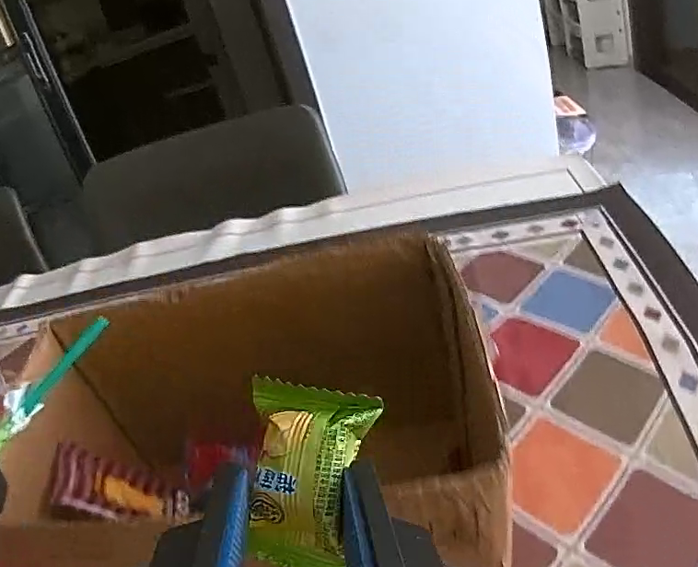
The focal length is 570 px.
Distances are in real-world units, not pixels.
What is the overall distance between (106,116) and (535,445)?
350.6 cm

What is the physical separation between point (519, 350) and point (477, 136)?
1114 mm

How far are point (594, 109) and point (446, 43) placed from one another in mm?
1711

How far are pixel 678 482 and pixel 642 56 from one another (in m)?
3.447

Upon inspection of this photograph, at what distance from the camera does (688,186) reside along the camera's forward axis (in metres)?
1.866

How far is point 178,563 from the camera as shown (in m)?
0.081

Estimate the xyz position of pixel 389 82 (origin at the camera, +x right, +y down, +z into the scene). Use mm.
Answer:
(107, -496, 1341)

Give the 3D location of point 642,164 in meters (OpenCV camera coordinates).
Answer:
(1.210, -0.502, 2.083)

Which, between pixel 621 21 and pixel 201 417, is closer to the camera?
pixel 201 417

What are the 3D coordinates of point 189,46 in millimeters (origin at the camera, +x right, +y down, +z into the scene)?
(-898, -1400, 3022)

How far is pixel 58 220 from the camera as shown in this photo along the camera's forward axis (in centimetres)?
169.4

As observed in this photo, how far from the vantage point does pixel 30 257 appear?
862mm

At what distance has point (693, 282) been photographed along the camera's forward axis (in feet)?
1.357

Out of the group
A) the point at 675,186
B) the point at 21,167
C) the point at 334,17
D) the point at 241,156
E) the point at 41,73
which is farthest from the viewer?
the point at 675,186

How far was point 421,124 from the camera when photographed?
1.402 m

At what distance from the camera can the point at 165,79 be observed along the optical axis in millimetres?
3121

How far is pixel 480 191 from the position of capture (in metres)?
0.627

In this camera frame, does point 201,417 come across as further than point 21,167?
No

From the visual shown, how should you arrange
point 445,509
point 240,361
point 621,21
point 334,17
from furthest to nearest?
point 621,21 > point 334,17 > point 240,361 > point 445,509

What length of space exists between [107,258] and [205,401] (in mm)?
476

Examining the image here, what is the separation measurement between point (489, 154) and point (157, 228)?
98.0cm

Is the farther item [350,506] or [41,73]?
[41,73]

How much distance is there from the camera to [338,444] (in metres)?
0.115
